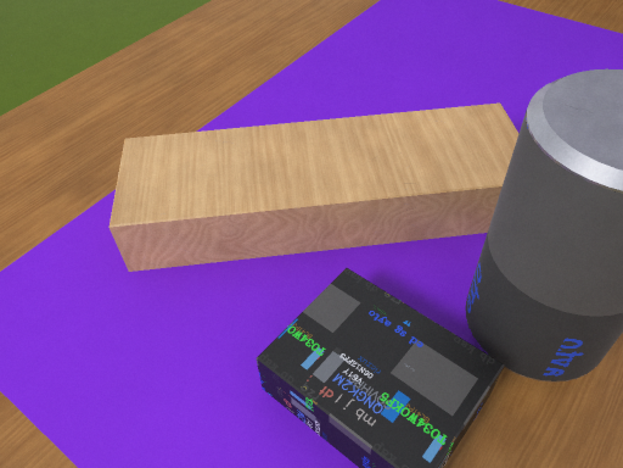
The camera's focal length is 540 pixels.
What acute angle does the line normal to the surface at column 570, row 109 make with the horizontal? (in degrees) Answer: 90
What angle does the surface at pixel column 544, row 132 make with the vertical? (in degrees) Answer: 46
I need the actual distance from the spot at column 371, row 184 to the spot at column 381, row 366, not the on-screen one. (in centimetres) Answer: 10.0
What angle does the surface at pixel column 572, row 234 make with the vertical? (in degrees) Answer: 0
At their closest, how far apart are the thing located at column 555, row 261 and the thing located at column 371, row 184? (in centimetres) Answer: 2.7
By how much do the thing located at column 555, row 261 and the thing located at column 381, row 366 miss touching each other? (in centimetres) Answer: 1.4
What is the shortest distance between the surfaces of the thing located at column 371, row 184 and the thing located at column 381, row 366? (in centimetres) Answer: 3.5
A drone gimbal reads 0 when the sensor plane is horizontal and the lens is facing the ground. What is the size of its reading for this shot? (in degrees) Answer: 42
